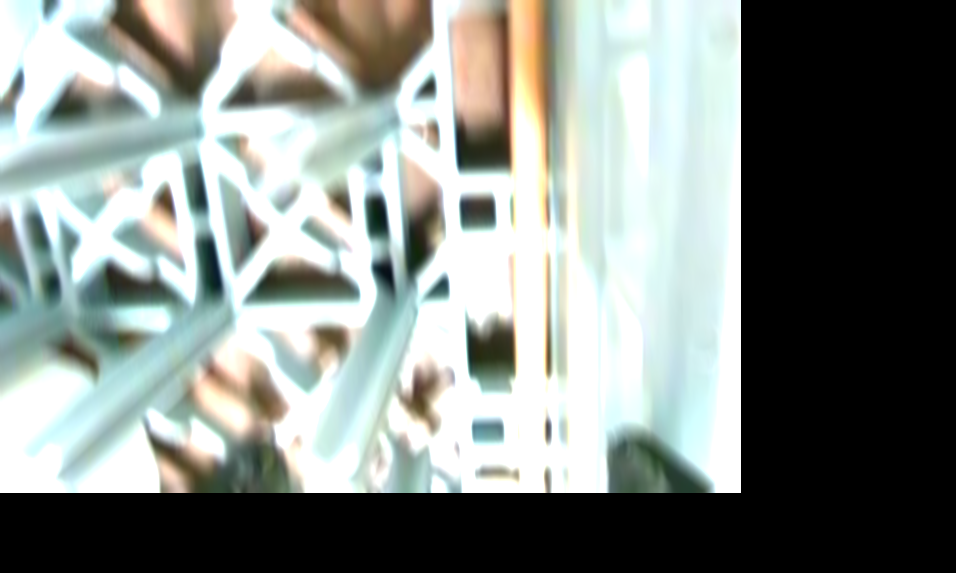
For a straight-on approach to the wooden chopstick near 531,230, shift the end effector 1 inch right and 0 inches up.
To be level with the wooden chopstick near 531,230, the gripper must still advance 3 inches.
